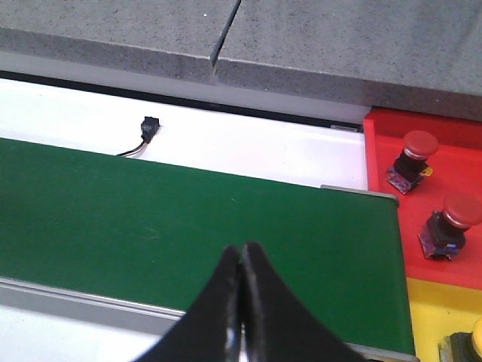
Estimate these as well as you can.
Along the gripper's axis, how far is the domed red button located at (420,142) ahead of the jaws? Approximately 12.0 inches.
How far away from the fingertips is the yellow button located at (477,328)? Approximately 10.4 inches.
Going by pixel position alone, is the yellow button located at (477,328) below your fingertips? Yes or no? Yes.
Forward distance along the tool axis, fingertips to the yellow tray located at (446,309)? Approximately 8.0 inches.
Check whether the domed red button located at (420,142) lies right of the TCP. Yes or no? Yes.
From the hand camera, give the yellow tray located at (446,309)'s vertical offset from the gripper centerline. Down by 7.4 inches.
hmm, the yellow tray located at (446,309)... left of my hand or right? Right.
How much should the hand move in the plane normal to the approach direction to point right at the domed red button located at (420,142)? Right by 7.8 inches and down by 1.8 inches.
